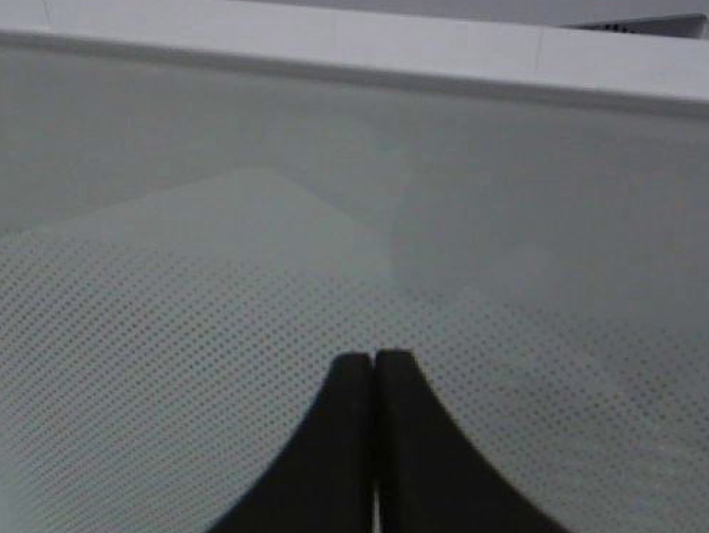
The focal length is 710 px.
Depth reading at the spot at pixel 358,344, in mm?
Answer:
143
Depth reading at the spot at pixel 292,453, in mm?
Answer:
88
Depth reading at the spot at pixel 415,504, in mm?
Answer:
75
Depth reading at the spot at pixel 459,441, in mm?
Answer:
89
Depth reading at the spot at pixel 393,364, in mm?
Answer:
112
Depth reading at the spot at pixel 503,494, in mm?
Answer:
77
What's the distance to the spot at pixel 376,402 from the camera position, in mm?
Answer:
103
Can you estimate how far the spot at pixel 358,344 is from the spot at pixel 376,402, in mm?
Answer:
41
